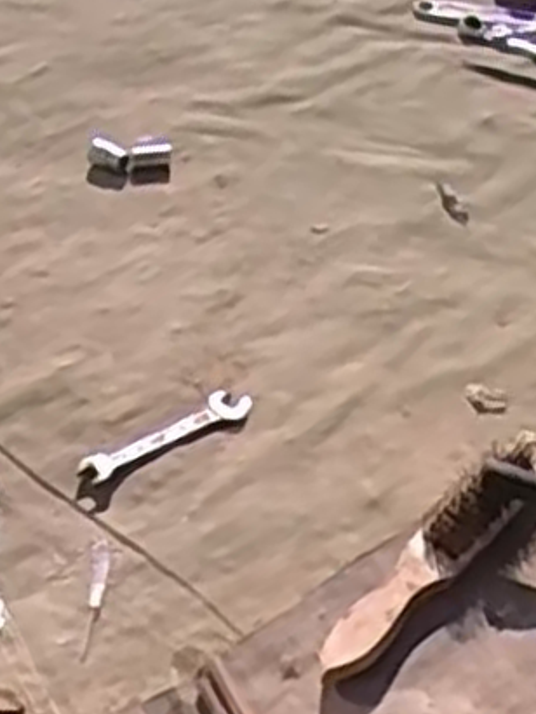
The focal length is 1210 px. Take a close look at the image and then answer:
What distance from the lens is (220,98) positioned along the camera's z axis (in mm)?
1292

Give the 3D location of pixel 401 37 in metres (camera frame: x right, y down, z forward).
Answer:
(0.151, -0.362, 1.351)

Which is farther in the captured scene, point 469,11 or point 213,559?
point 469,11

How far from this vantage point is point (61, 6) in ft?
4.491

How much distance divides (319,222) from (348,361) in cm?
17.4

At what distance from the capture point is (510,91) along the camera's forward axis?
1285 millimetres

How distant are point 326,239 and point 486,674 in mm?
450

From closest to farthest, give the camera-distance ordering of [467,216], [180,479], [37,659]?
[37,659]
[180,479]
[467,216]

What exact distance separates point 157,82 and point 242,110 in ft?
0.345

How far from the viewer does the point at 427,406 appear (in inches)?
40.15

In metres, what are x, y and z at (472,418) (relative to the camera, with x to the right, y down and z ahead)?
(0.169, 0.051, 1.009)

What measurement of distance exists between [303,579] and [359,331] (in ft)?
0.836

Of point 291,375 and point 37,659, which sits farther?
point 291,375

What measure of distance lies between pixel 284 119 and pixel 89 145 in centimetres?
20.7

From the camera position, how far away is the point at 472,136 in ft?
4.097

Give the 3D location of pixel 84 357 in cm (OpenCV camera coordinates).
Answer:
(-15.8, 0.0, 104.0)

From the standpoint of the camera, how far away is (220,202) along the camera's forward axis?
117.1 cm

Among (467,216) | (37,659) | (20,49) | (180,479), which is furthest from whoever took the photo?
(20,49)

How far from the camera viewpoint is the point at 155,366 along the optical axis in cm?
103.9

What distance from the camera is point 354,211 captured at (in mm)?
1168

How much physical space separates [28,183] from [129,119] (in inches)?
5.50

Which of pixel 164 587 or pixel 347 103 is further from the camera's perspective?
pixel 347 103

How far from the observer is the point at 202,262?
1.123 meters
